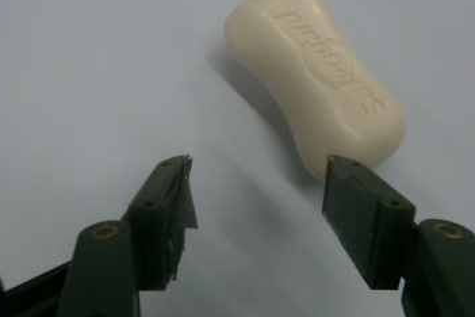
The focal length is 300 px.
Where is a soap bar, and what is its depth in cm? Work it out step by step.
Pixel: (286, 42)
Edge pixels: (278, 103), (354, 54)
Size in the image = √((354 - 278)² + (103 - 54)²) = 90 px
Physical size ≈ 3.9 cm
Depth = focal length · physical size / size in the image = 300 · 3.9 / 90 = 13.0 cm
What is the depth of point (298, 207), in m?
0.144
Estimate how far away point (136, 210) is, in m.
0.067
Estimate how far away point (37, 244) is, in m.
0.124
